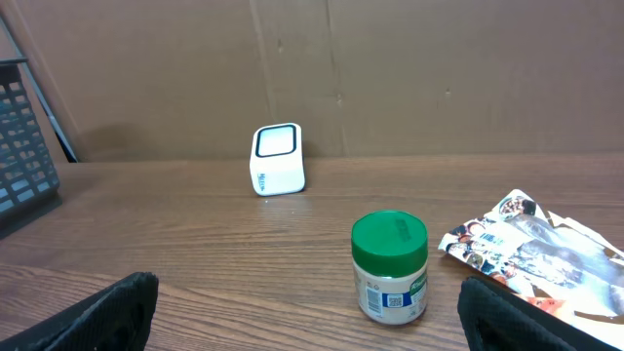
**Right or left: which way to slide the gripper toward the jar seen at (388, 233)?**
I'd say right.

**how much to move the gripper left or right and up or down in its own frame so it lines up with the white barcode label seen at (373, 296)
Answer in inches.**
The gripper should go 2.2 inches right and 5.5 inches down.

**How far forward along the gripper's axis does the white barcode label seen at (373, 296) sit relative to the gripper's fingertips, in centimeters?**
13.3 centimeters ahead.

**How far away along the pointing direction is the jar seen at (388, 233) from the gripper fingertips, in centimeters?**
Still 15.7 centimeters.

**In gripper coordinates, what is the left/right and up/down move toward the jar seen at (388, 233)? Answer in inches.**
To center the jar seen at (388, 233) on the tool axis, the gripper moves 2.7 inches right and 3.5 inches down.

